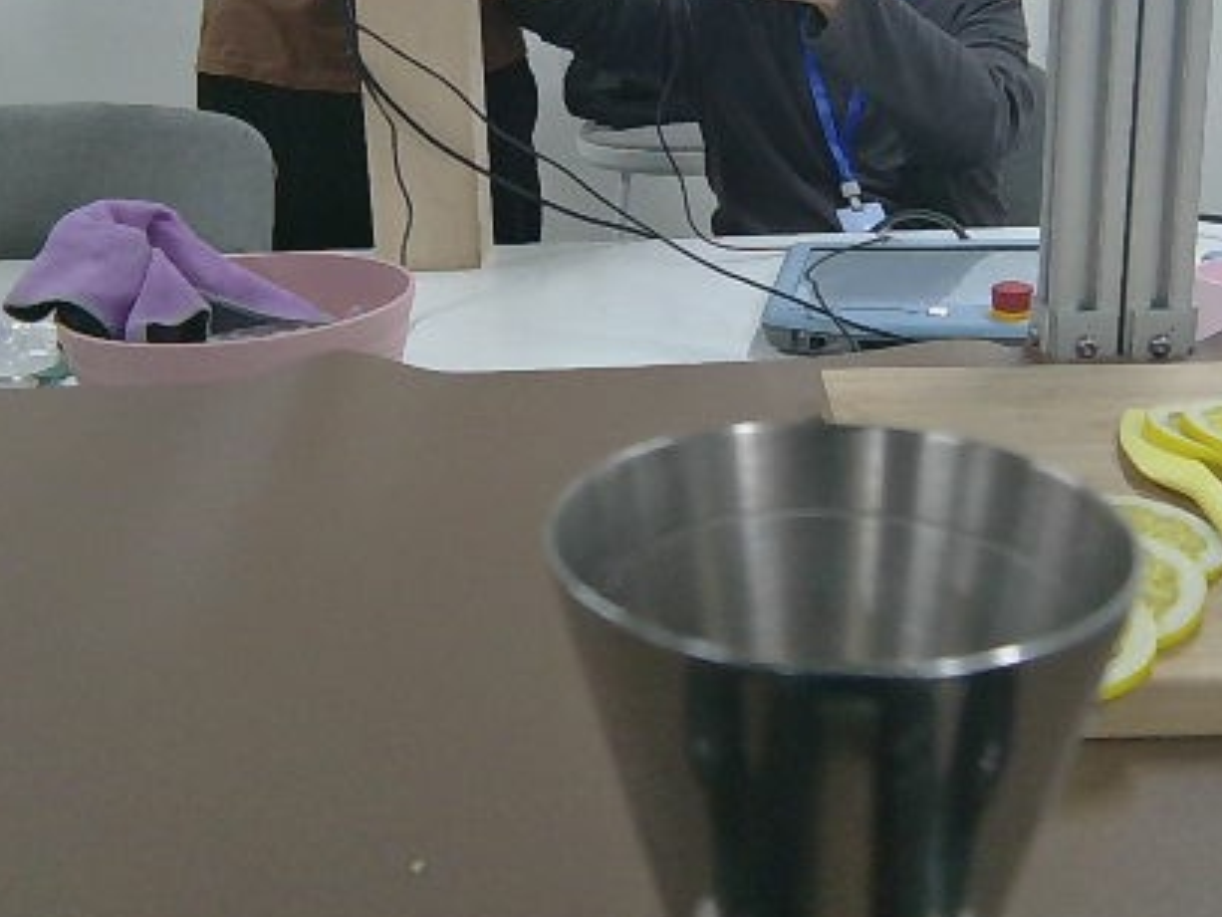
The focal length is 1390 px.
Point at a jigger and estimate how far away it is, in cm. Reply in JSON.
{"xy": [844, 631], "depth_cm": 16.5}
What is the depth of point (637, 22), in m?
1.567
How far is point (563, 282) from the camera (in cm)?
118.5
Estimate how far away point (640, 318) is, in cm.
107.1
